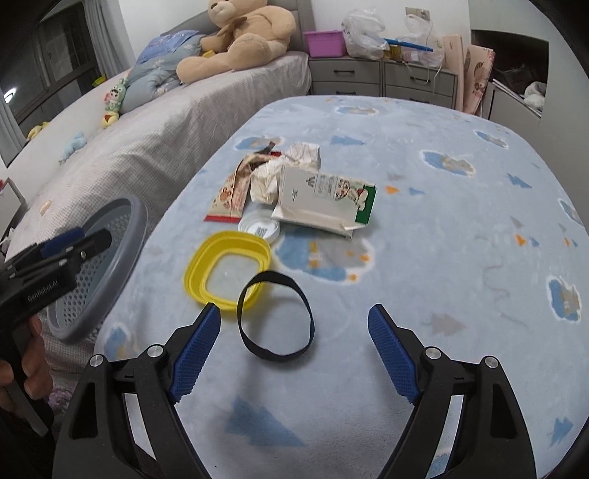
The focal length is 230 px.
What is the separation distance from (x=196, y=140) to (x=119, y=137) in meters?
0.243

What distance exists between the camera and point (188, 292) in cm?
16.9

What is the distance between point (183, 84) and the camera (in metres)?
1.067

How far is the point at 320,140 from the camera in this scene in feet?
1.034

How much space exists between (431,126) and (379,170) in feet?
0.692

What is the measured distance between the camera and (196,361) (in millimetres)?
80

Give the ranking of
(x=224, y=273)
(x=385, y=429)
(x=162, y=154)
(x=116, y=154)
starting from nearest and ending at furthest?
1. (x=385, y=429)
2. (x=224, y=273)
3. (x=116, y=154)
4. (x=162, y=154)

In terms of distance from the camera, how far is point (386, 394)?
11.6 cm

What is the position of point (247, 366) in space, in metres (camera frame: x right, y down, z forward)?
(-0.034, 0.085, 0.143)

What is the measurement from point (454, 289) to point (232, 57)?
1123 millimetres

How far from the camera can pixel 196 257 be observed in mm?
190

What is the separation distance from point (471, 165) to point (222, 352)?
0.380 m

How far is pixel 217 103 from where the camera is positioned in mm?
582

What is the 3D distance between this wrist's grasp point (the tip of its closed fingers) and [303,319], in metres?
0.035

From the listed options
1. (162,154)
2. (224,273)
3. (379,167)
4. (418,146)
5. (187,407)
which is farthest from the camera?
(162,154)

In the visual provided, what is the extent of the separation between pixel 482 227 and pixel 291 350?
0.223 metres

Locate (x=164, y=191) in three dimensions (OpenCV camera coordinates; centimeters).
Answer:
(-33.0, -14.1, 49.2)

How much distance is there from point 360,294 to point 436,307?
0.063m

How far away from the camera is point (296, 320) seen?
6.33 inches

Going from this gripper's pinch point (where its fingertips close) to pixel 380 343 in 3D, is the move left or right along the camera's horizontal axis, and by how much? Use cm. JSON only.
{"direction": "right", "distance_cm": 4.0}

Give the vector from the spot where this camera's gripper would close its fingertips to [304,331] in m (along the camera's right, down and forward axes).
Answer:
(0.005, 0.024, 0.025)

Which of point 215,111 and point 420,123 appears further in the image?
point 215,111

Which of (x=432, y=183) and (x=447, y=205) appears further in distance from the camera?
(x=432, y=183)

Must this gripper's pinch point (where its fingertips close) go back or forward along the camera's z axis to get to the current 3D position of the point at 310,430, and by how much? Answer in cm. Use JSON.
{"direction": "back", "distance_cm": 2.0}

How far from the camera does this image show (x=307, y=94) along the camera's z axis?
48.01 inches

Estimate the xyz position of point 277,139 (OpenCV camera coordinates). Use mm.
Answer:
(-28, -175, 338)

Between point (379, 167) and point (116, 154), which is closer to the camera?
point (379, 167)
